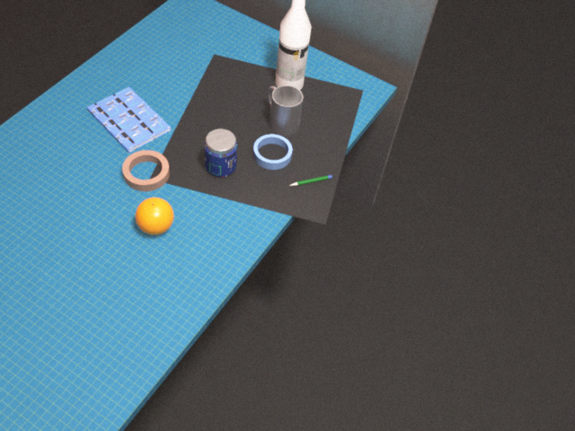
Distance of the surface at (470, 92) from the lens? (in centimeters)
273
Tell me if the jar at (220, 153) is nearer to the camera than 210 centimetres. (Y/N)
Y.
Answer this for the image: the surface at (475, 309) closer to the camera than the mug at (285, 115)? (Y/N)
N.
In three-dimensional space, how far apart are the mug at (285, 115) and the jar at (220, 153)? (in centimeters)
21
